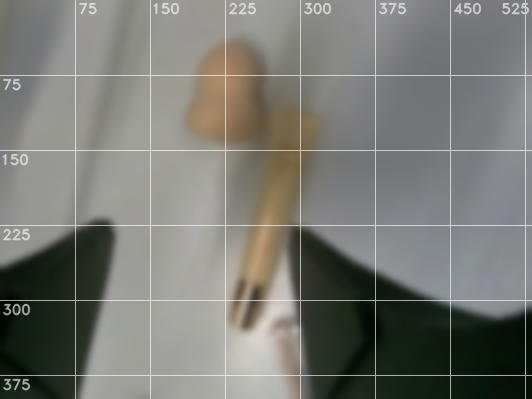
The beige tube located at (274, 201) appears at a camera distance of 0.23 m.
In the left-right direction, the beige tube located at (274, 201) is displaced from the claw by 0.04 m to the right.
